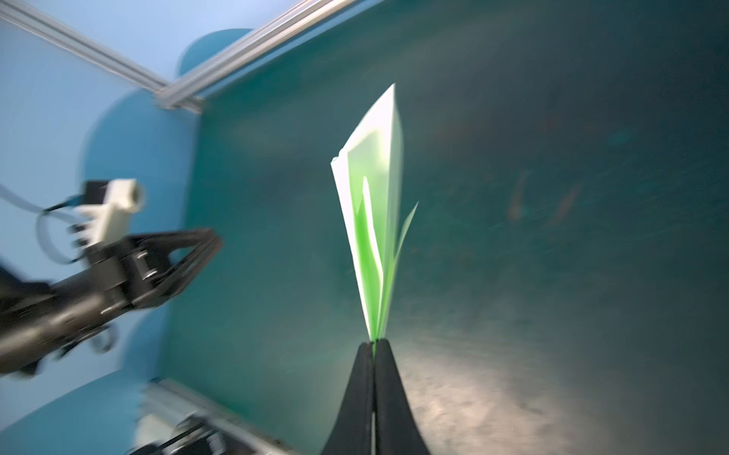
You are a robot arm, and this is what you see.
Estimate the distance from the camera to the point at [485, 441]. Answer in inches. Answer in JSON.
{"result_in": 11.1}
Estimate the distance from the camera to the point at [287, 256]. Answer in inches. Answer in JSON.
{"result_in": 18.6}
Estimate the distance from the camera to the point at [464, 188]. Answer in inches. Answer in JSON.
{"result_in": 13.4}
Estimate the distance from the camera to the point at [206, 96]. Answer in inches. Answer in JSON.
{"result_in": 28.8}
